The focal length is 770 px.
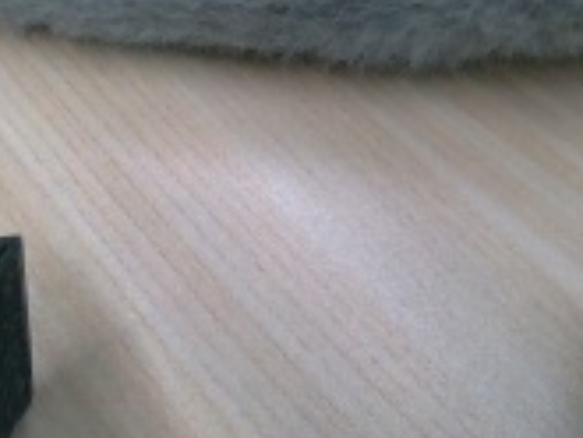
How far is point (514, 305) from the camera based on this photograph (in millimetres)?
109

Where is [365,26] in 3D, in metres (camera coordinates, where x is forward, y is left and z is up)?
(0.122, -0.012, 0.030)

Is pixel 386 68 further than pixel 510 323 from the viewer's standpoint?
Yes

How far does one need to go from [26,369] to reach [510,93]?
0.09 metres

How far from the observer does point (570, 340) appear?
0.11m

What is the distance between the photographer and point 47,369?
0.10m

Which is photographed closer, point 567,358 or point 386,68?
point 567,358

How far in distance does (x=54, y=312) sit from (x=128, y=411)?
0.059ft

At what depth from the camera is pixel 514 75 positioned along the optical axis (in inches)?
5.11

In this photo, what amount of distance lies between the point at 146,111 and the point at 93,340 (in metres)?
0.04

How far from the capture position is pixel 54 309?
0.349 ft

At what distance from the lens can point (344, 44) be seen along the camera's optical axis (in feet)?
0.41

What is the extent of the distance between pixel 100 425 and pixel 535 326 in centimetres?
6.1

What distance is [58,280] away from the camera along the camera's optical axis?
0.11 meters

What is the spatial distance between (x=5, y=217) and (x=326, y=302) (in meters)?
0.05

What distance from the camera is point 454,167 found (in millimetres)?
121

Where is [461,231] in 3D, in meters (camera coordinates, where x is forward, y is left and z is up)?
(0.115, -0.025, -0.002)

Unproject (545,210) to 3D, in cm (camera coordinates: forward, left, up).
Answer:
(11.7, -3.8, 0.1)

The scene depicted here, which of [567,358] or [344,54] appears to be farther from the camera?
[344,54]

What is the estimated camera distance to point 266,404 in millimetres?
101
